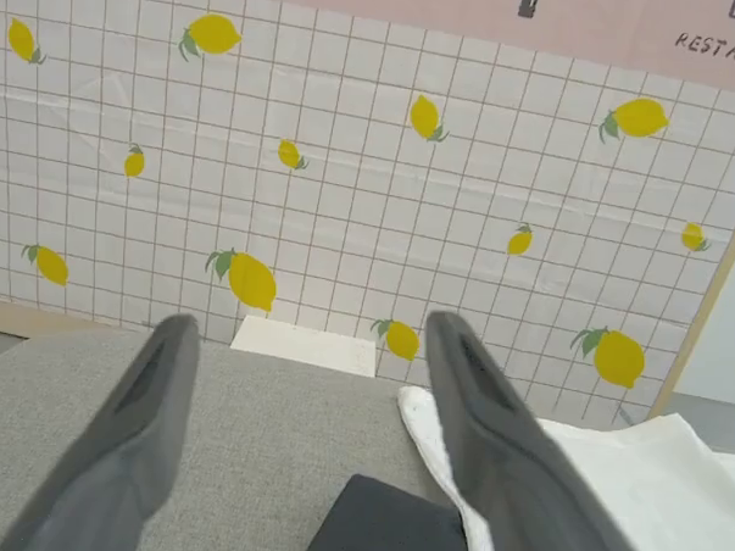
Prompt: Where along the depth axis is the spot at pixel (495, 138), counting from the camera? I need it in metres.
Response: roughly 0.878m

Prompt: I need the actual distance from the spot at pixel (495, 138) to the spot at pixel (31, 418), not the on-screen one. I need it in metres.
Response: roughly 0.718m

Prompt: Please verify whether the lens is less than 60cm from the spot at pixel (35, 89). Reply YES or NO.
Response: NO

